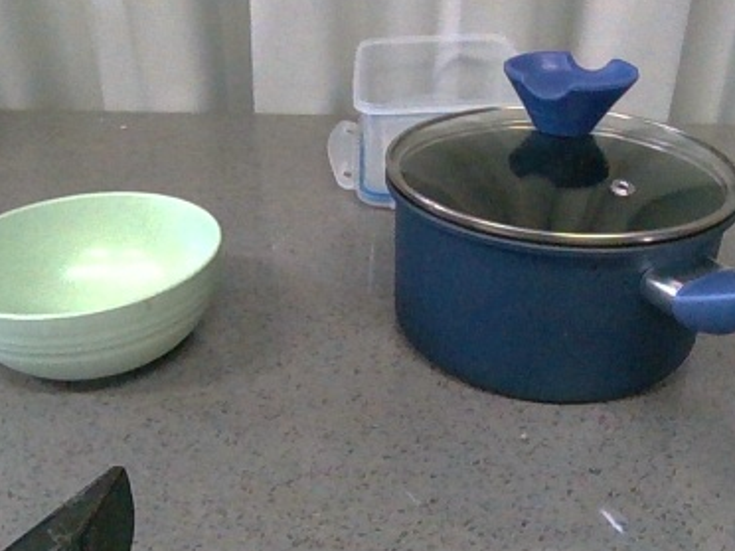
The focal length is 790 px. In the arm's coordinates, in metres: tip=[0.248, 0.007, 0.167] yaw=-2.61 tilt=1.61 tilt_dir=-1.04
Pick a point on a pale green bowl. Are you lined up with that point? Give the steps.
Pale green bowl: pixel (74, 285)
Spot straight below the gripper: below the picture
Gap right in the picture ≈ -0.177 m
Gap up in the picture ≈ 0.309 m
Picture right, in the arm's axes = (cos(yaw), sin(yaw)) = (cos(-2.61), sin(-2.61)) = (-0.862, -0.507)
Picture up, in the arm's axes = (-sin(yaw), cos(yaw)) = (0.507, -0.862)
Move = gap right * picture right + gap up * picture up = -0.177 * (-0.862, -0.507) + 0.309 * (0.507, -0.862) = (0.309, -0.177) m
Target = tip + move = (0.248, 0.007) + (0.309, -0.177) = (0.557, -0.170) m
Length of the move = sqrt(0.309^2 + (-0.177)^2) = 0.356 m
Lined up (within 0.02 m)? 0.356 >= 0.02, so no
